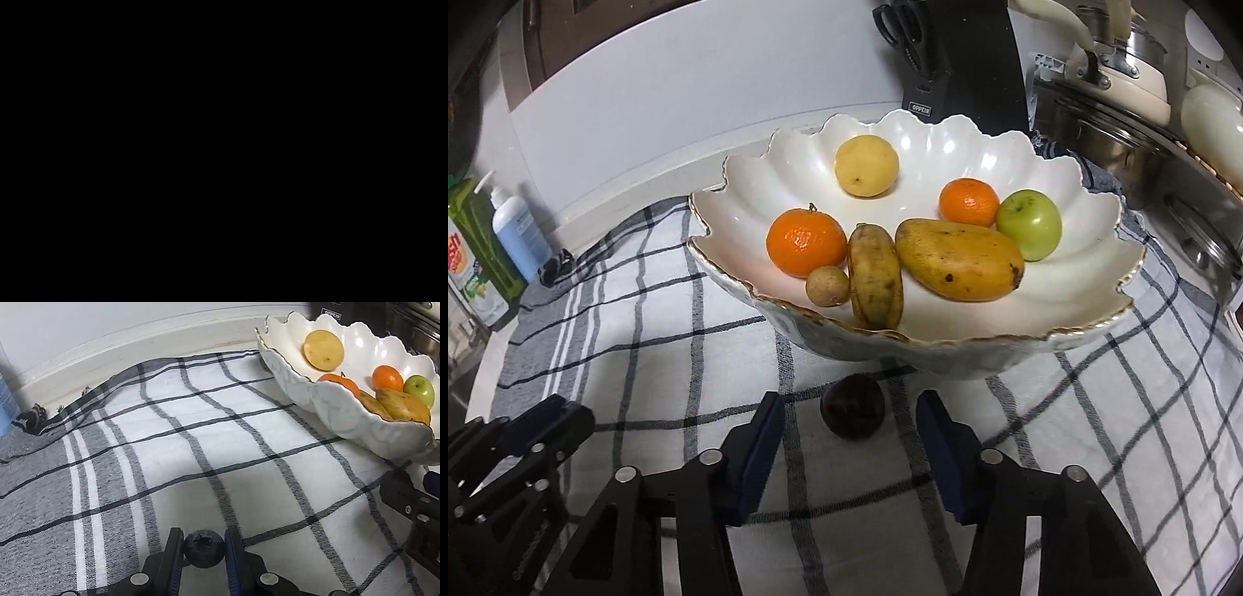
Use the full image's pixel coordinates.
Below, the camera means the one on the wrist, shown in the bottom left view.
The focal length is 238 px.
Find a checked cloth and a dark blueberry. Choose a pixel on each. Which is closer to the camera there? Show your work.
Checked cloth: at (129, 462), depth ≈ 19.9 cm
Dark blueberry: at (204, 549), depth ≈ 10.7 cm
Compare the depths: 10.7 < 19.9
Answer: dark blueberry
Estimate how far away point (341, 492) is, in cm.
16.2
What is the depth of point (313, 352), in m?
0.246
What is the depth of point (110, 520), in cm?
16.5
